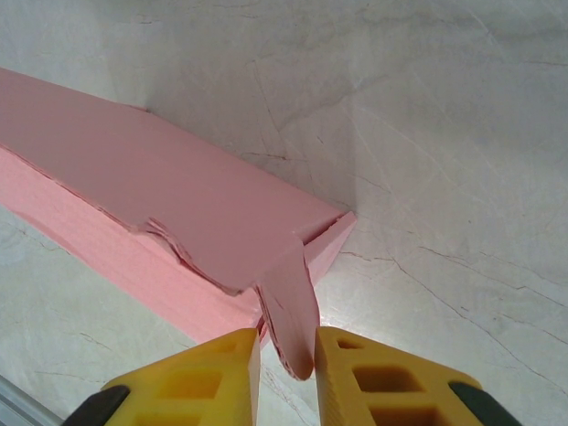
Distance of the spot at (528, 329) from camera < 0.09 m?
No.
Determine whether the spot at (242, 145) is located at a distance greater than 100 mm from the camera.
Yes.
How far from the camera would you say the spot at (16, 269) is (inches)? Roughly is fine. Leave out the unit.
12
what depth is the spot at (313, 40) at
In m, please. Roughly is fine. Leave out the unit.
0.19
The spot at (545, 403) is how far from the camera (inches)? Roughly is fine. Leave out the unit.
7
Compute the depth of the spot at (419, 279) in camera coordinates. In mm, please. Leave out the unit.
191
